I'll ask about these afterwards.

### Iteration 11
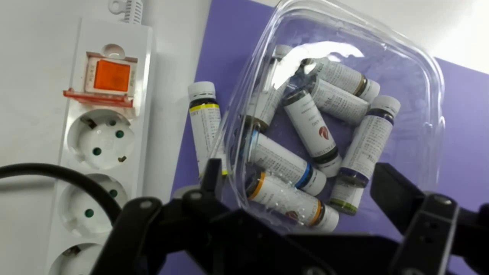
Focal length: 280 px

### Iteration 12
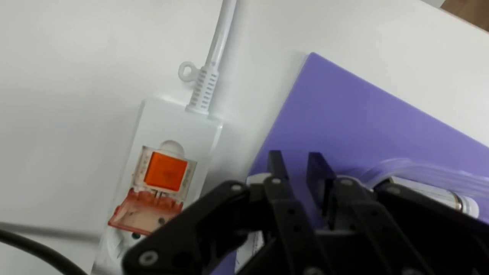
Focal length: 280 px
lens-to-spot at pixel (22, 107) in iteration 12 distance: 7.5 inches
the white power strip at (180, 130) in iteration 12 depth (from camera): 6.4 inches
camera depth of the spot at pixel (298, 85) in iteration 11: 9.6 inches
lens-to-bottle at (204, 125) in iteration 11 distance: 8.5 inches
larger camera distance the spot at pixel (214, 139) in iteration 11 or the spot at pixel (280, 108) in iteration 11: The spot at pixel (280, 108) in iteration 11
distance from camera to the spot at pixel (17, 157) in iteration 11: 8.0 inches
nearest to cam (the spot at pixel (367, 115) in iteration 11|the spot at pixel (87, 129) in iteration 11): The spot at pixel (87, 129) in iteration 11
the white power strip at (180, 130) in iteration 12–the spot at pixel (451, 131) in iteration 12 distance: 8.1 inches
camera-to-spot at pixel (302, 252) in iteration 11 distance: 3.0 inches
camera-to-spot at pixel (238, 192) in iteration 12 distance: 4.6 inches
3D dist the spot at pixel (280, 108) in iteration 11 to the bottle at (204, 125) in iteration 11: 3.0 inches
